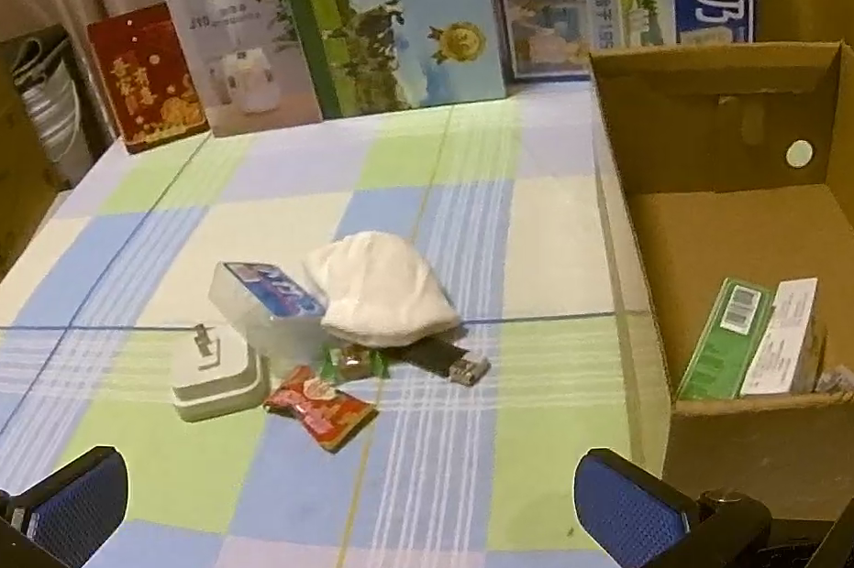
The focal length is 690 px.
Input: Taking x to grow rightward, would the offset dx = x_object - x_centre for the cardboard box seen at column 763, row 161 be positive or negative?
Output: positive
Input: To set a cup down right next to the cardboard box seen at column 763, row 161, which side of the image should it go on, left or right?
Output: right
